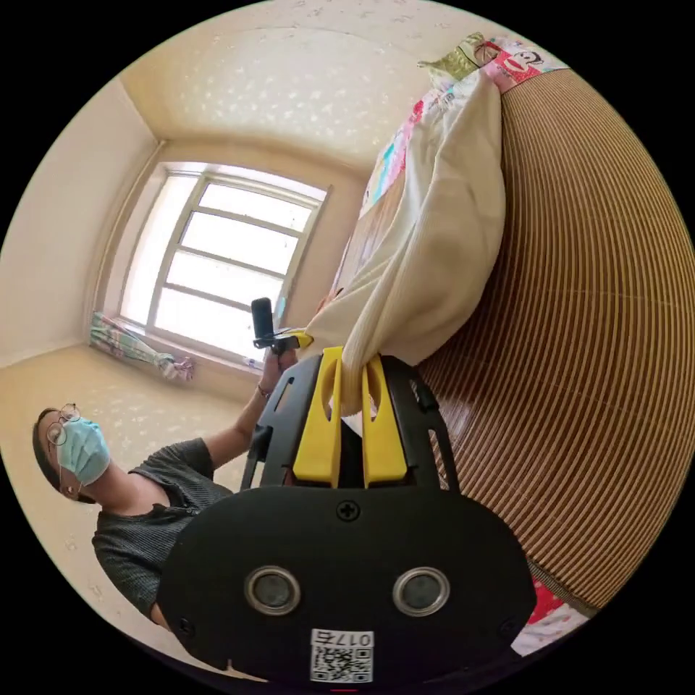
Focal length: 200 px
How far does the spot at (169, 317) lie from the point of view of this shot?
~1.46 metres
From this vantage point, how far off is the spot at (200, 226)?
~1.35 metres
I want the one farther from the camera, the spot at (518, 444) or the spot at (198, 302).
The spot at (198, 302)
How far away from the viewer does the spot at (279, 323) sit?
~1.60 metres
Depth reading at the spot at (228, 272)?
~1.51 metres
